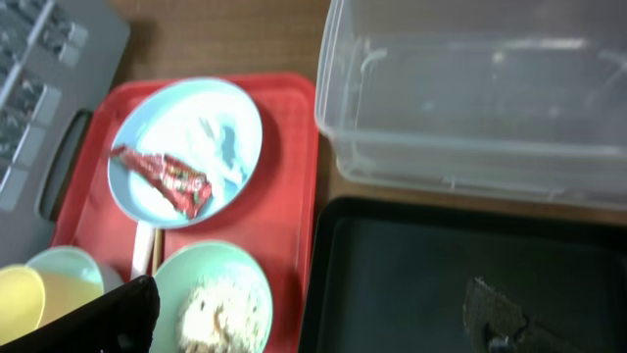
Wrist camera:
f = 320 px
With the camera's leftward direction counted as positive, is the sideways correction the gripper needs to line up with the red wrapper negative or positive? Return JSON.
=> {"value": "positive"}
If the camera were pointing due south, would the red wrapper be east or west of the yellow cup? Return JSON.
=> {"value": "west"}
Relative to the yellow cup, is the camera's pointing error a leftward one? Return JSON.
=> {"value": "no"}
